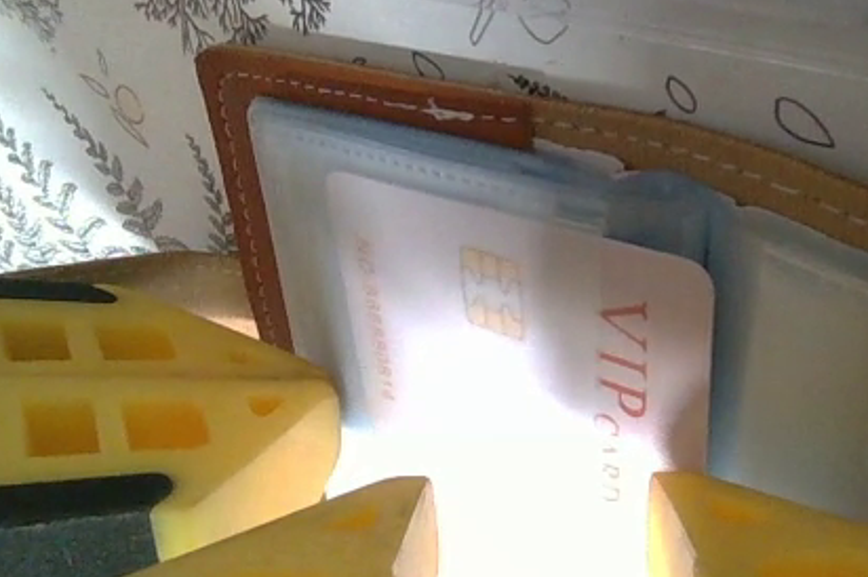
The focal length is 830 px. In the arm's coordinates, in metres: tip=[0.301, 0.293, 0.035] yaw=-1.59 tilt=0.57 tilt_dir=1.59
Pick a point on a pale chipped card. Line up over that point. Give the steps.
Pale chipped card: at (527, 325)
Spot straight below the gripper: (587, 454)
Offset right in the image ≈ -0.008 m
Offset up in the image ≈ 0.016 m
Image right, in the arm's axes = (cos(yaw), sin(yaw)) = (cos(-1.59), sin(-1.59)) = (-0.019, -1.000)
Image up, in the arm's axes = (-sin(yaw), cos(yaw)) = (1.000, -0.019)
Move = offset right · image right + offset up · image up = -0.008 · (-0.019, -1.000) + 0.016 · (1.000, -0.019) = (0.016, 0.008) m
New position = tip + move = (0.301, 0.293) + (0.016, 0.008) = (0.317, 0.301) m
Length of the move = √(0.016² + 0.008²) = 0.018 m
Lined up to begin with (within 0.02 m)? 0.018 < 0.02, so yes
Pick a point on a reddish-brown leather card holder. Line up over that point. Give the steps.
Reddish-brown leather card holder: at (380, 104)
Spot straight below the gripper: (587, 454)
Offset right in the image ≈ -0.036 m
Offset up in the image ≈ 0.037 m
Image right, in the arm's axes = (cos(yaw), sin(yaw)) = (cos(-1.59), sin(-1.59)) = (-0.019, -1.000)
Image up, in the arm's axes = (-sin(yaw), cos(yaw)) = (1.000, -0.019)
Move = offset right · image right + offset up · image up = -0.036 · (-0.019, -1.000) + 0.037 · (1.000, -0.019) = (0.038, 0.035) m
New position = tip + move = (0.301, 0.293) + (0.038, 0.035) = (0.339, 0.328) m
Length of the move = √(0.038² + 0.035²) = 0.052 m
Lined up to begin with (within 0.02 m)? 0.052 ≥ 0.02, so no
